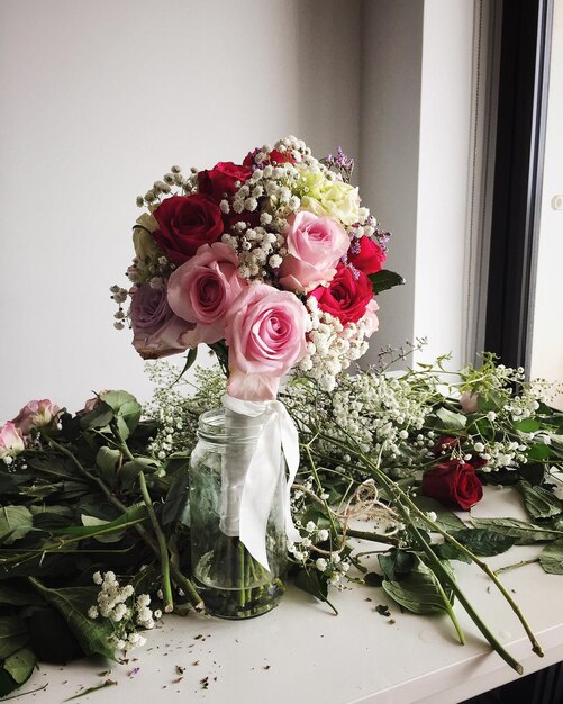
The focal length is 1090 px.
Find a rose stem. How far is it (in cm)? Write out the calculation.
Location: (139, 528)
Edge pixels: (50, 438), (202, 608)
Apparent size = sqrt((202 - 50)^2 + (608 - 438)^2) = 228 px
Real size: about 17.2 cm
Depth = focal length * real size / apparent size = 1090 * 17.2 / 228 = 82.2 cm
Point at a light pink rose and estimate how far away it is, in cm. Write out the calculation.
Location: (263, 341)
Edge pixels: (250, 399), (275, 289)
Apparent size = sqrt((275 - 250)^2 + (399 - 289)^2) = 113 px
Real size: about 8.0 cm
Depth = focal length * real size / apparent size = 1090 * 8.0 / 113 = 77.2 cm
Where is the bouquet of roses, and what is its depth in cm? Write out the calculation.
Location: (257, 292)
Edge pixels: (251, 552), (264, 147)
Apparent size = sqrt((264 - 251)^2 + (552 - 147)^2) = 405 px
Real size: about 29.7 cm
Depth = focal length * real size / apparent size = 1090 * 29.7 / 405 = 79.9 cm
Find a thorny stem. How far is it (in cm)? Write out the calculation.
Location: (435, 561)
Edge pixels: (343, 431), (541, 656)
Apparent size = sqrt((541 - 343)^2 + (656 - 431)^2) = 300 px
Real size: about 24.5 cm
Depth = focal length * real size / apparent size = 1090 * 24.5 / 300 = 89.0 cm
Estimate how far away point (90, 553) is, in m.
0.861
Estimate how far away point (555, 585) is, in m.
0.855
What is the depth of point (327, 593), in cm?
84.2
